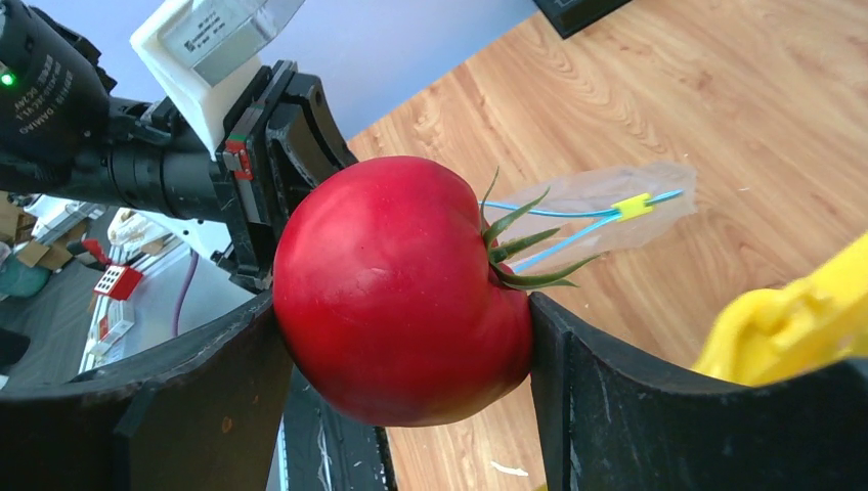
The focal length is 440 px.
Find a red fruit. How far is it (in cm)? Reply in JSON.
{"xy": [402, 317], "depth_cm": 10.2}
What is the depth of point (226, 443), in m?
0.094
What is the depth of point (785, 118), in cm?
40.5
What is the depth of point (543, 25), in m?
0.638
